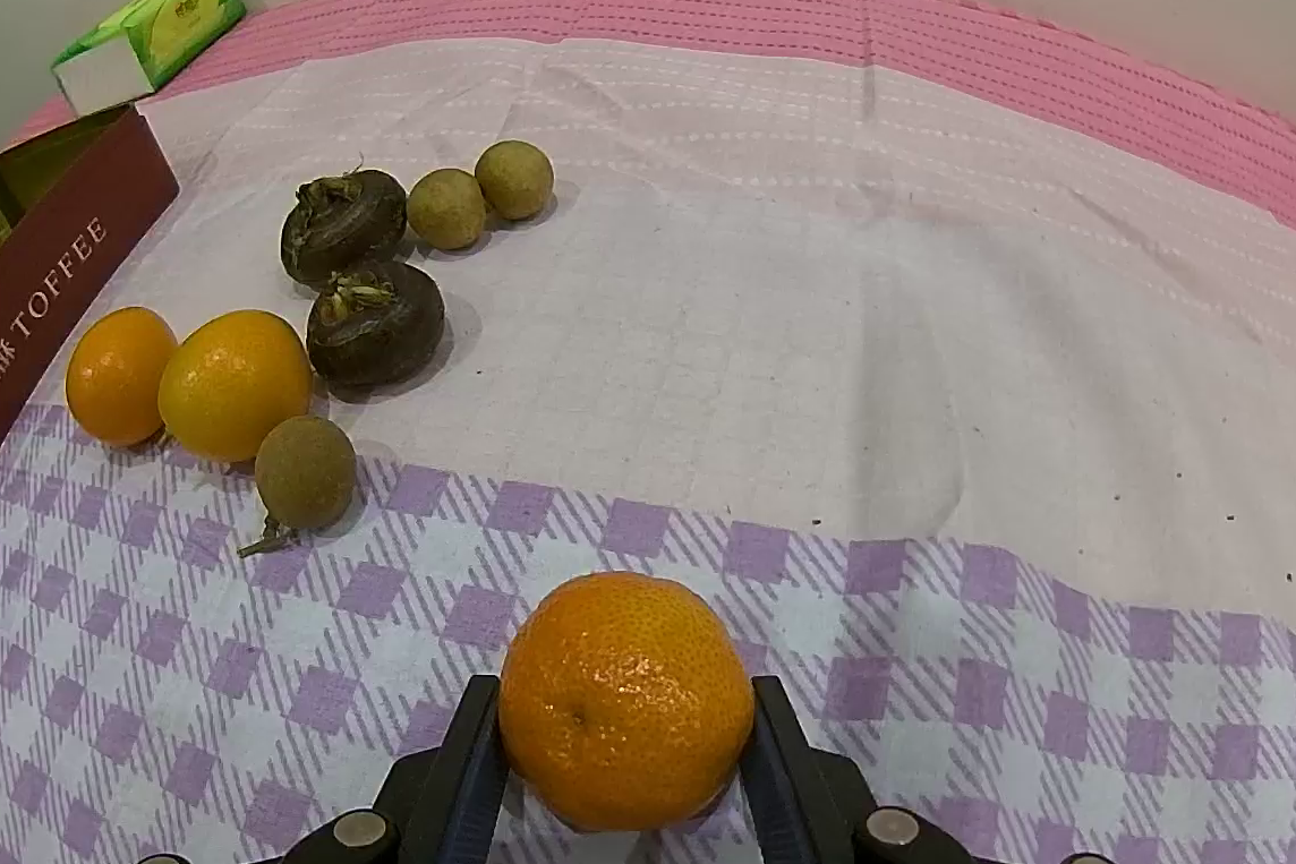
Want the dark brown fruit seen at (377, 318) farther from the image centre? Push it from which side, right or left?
Right.

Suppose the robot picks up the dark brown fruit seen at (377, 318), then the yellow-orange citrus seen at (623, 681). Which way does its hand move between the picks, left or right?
Right.

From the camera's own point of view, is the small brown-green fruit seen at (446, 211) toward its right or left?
Left.

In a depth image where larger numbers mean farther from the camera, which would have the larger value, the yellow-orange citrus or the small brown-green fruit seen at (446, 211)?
The small brown-green fruit.

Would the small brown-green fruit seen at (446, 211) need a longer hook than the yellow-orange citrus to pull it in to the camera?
Yes.

